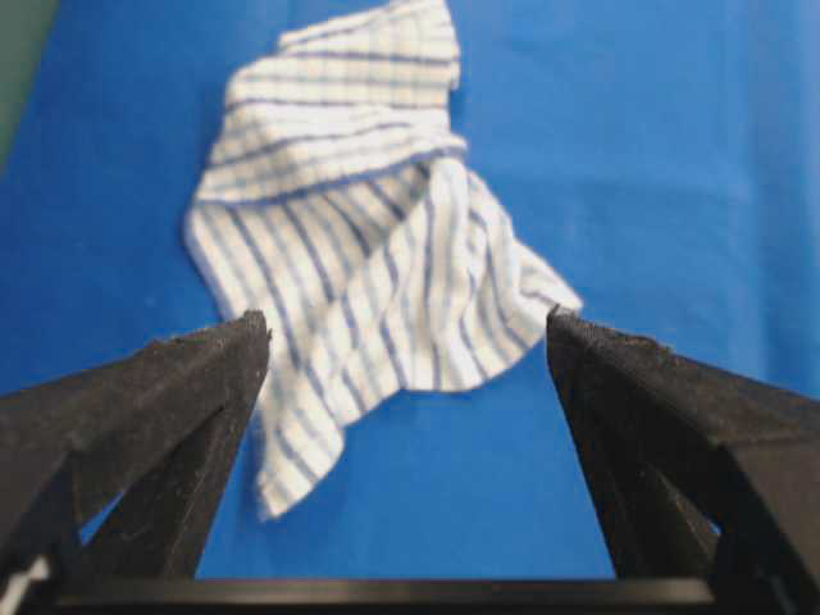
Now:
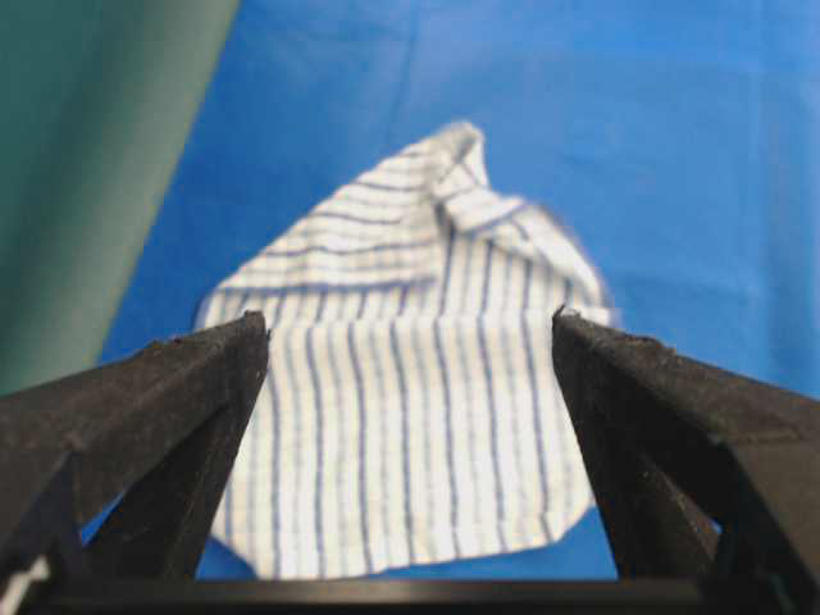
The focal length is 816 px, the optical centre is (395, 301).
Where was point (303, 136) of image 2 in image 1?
[193, 29]
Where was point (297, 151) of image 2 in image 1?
[187, 48]
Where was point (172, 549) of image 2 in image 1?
on the gripper
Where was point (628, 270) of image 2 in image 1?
[589, 176]
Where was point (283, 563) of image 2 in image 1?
hidden
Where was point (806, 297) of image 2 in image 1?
[800, 199]
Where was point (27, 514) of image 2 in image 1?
on the gripper
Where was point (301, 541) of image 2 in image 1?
hidden
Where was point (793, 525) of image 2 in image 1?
on the gripper
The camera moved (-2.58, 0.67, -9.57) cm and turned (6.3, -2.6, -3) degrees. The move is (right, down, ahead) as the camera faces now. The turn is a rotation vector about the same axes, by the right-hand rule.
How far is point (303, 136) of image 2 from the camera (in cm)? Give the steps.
Match in image 1: (193, 29)
Lens distortion: small
Corrected for the turn = (193, 29) rotated by (-6.3, 2.6, 3) degrees = (249, 119)
Shift in x = 249 − 303 = -54 px
Pixels from centre = 249 − 395 = -146 px
Depth = (focal length × move right − pixels from centre × move ahead) ÷ shift = (816 × (-2.58) − (-146) × (-9.57)) ÷ (-54) = (-2105.28 − 1397.22) ÷ (-54) = -3502.5 ÷ (-54) = 64.9 cm
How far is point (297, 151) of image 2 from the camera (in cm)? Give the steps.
Match in image 1: (187, 48)
Lens distortion: small
Corrected for the turn = (187, 48) rotated by (-6.3, 2.6, 3) degrees = (242, 136)
Shift in x = 242 − 297 = -55 px
Pixels from centre = 242 − 395 = -153 px
Depth = (focal length × move right − pixels from centre × move ahead) ÷ shift = (816 × (-2.58) − (-153) × (-9.57)) ÷ (-55) = (-2105.28 − 1464.21) ÷ (-55) = -3569.49 ÷ (-55) = 64.9 cm
